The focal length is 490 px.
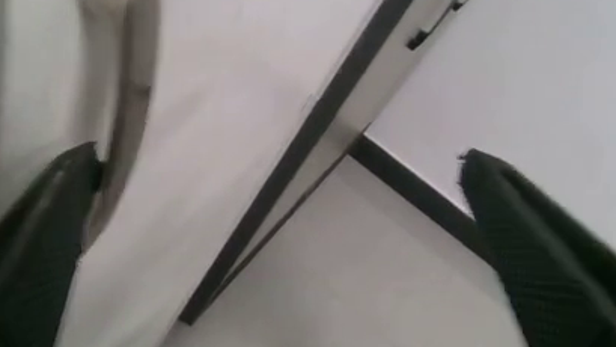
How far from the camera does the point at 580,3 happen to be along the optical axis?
1062 mm

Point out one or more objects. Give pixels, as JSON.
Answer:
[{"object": "handle", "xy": [118, 71]}]

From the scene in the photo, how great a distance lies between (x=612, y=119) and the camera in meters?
1.135

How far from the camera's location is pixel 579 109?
3.773 ft

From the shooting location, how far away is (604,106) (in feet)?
3.736

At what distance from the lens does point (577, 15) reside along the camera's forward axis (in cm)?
107.5

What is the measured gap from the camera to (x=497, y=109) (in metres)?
1.179

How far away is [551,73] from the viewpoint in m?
1.151

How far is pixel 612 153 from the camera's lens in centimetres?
113.2
